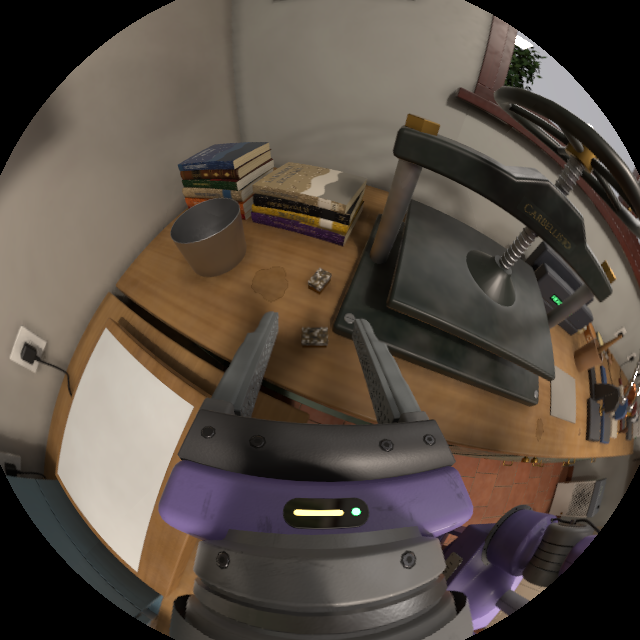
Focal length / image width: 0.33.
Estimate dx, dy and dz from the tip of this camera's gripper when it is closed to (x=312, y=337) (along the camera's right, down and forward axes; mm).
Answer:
(-7, 20, 125)

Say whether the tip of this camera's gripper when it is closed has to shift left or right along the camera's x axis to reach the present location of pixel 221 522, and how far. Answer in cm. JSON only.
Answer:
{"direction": "left", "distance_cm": 1.8}

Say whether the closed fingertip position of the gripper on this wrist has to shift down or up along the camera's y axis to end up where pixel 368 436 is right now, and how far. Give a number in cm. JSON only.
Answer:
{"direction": "down", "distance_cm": 3.1}

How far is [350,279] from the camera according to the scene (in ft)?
1.217

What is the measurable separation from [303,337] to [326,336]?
0.105ft

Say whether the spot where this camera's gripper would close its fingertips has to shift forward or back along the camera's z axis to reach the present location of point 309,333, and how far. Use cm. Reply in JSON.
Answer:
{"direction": "forward", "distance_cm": 12.8}

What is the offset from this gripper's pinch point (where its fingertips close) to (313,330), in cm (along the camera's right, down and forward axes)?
(-0.6, 1.1, 13.0)

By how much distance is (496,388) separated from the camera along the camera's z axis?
25.7 centimetres

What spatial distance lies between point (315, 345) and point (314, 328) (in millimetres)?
24

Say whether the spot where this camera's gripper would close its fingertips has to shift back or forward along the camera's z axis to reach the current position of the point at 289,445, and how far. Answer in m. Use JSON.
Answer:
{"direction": "back", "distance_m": 0.117}

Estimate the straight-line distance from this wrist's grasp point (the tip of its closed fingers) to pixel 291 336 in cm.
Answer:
15.3

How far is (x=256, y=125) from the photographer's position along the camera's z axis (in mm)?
466

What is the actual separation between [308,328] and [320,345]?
30 mm

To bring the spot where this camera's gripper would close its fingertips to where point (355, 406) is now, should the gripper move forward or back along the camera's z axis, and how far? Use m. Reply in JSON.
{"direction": "forward", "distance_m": 0.103}

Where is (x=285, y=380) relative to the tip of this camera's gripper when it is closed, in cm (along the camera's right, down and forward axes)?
(-4.5, 8.0, 11.5)

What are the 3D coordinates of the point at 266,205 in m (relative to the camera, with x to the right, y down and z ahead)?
(-0.110, -0.236, 0.383)

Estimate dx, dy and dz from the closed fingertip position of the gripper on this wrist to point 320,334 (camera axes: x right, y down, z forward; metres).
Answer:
(0.004, 0.016, 0.128)

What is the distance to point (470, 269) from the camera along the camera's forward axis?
0.876 ft

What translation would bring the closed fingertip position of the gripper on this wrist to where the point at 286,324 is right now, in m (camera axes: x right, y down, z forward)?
(-0.049, 0.003, 0.155)

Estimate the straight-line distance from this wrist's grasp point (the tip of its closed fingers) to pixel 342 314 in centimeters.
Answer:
13.9
